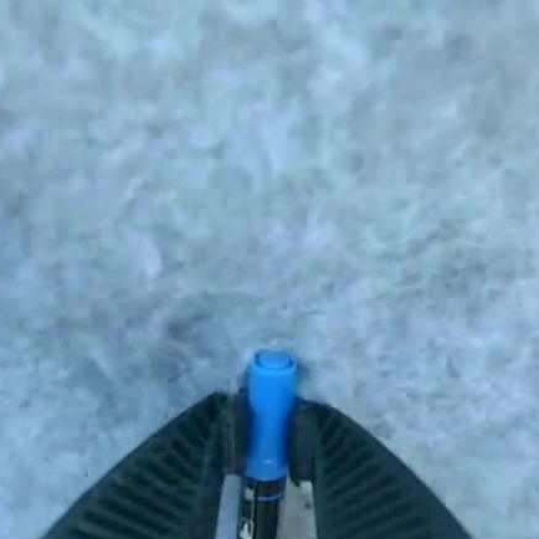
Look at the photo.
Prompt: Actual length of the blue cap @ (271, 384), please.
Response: About 2.7 centimeters.

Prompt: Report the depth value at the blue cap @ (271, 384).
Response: Somewhere near 11.4 centimeters.

